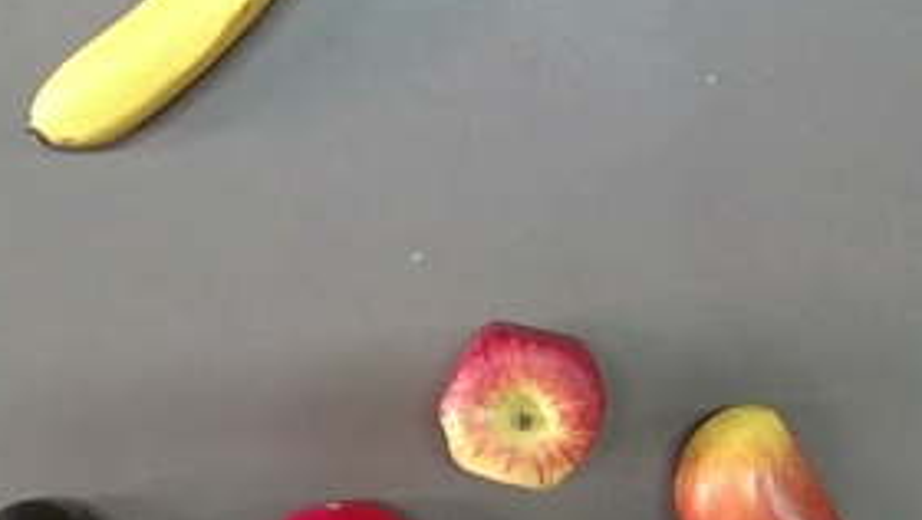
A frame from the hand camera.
<question>Which side edge of the image does the banana at pixel 172,34 fail to be nearer to than the apple at pixel 525,403, right or left?
1. right 2. left</question>
<answer>1</answer>
<question>Pick the item nearer the photo's right edge: the banana at pixel 172,34 or the apple at pixel 525,403?
1. the apple 2. the banana</question>
<answer>1</answer>
<question>To crop the apple at pixel 525,403 out of the photo while keeping the banana at pixel 172,34, which edge should you trim from: bottom or top?
1. top 2. bottom</question>
<answer>2</answer>
